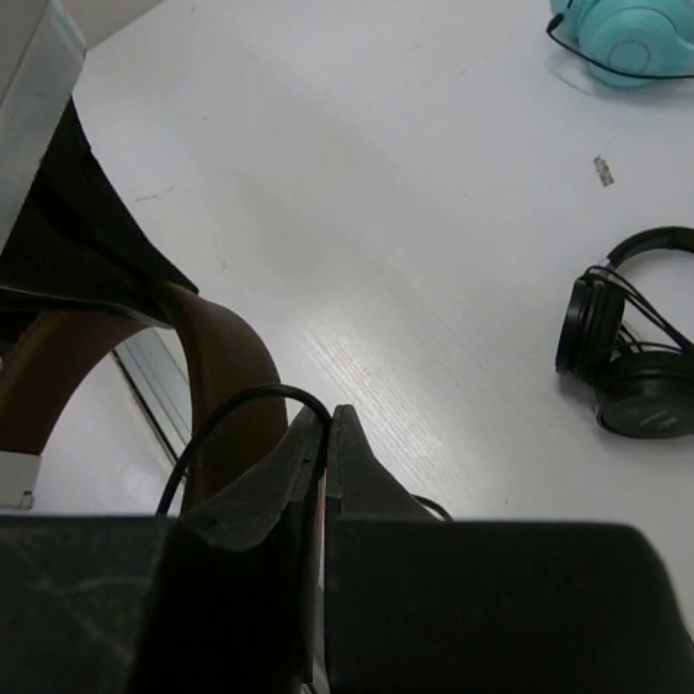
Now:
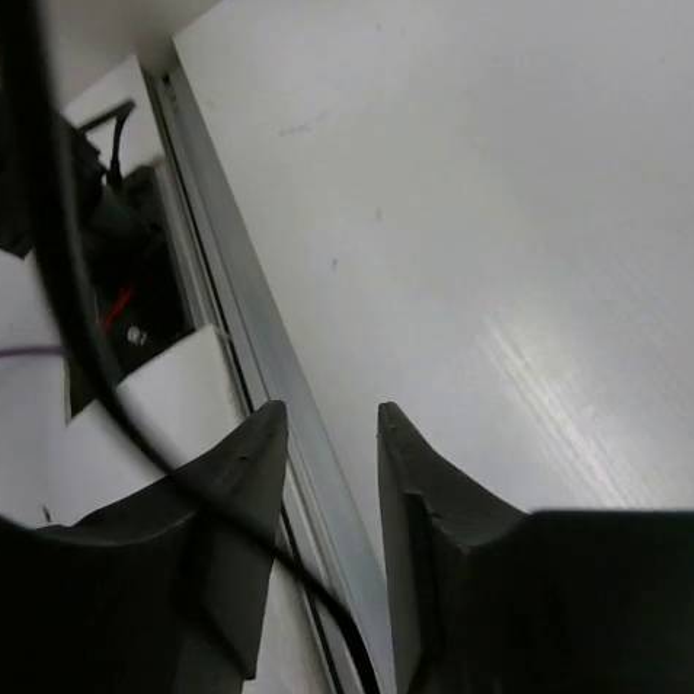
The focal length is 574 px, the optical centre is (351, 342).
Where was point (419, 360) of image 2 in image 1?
hidden
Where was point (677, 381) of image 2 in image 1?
[410, 358]
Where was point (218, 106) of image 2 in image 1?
hidden
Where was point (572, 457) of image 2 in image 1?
[361, 407]
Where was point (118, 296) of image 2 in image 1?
[16, 337]
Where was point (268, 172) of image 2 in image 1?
hidden
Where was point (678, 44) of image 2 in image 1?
[402, 154]
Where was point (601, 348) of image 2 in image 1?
[371, 344]
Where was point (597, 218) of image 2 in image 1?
[364, 266]
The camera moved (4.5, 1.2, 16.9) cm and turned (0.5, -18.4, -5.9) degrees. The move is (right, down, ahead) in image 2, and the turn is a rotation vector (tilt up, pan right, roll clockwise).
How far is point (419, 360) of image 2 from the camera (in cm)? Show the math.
In image 1: hidden, so can't triangulate
Depth ≈ 29.4 cm
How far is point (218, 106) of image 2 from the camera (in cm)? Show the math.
In image 1: hidden, so can't triangulate
Depth ≈ 49.3 cm
